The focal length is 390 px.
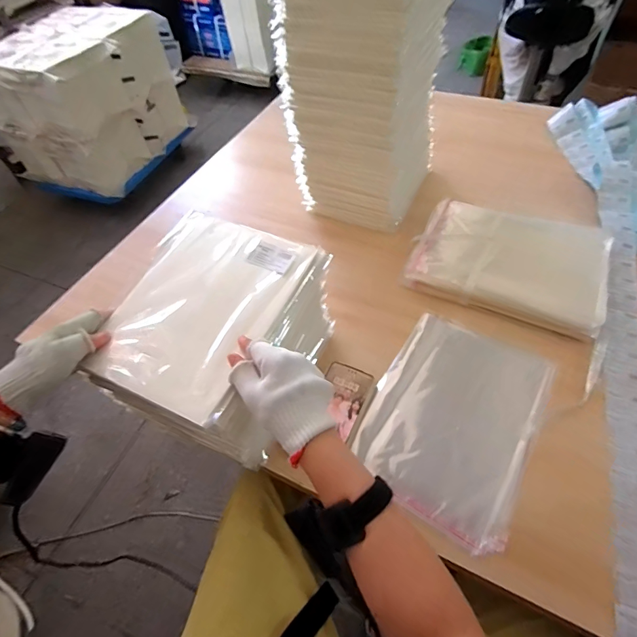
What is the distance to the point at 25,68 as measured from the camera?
5.568 ft

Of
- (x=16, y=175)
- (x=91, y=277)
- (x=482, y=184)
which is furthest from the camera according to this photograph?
(x=16, y=175)

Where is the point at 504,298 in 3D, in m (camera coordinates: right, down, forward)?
(0.332, -0.036, 0.693)

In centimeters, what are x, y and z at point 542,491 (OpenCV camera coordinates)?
(34.2, 26.3, 59.3)

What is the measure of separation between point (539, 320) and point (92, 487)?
4.910 ft

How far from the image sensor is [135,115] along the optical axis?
203.6cm

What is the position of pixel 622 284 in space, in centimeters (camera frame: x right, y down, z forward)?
(55.1, -6.1, 70.7)

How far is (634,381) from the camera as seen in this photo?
1.982ft

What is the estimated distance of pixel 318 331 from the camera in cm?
62.6

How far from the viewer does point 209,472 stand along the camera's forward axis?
1389 mm

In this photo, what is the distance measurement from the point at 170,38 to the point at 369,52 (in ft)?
6.554

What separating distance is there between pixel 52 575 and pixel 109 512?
8.49 inches

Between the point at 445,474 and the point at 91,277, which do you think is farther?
the point at 91,277

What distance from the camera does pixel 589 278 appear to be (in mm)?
669

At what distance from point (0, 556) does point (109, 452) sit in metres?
0.415

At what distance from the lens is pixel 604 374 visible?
24.07 inches

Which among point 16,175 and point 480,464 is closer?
point 480,464

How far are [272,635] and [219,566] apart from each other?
12.2 cm

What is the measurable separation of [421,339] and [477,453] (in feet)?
0.696

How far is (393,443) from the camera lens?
58.1 centimetres

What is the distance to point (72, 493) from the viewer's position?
1.379 m

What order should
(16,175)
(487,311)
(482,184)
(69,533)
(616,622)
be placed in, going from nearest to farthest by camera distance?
(616,622), (487,311), (482,184), (69,533), (16,175)

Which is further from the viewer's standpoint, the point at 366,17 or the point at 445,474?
the point at 366,17
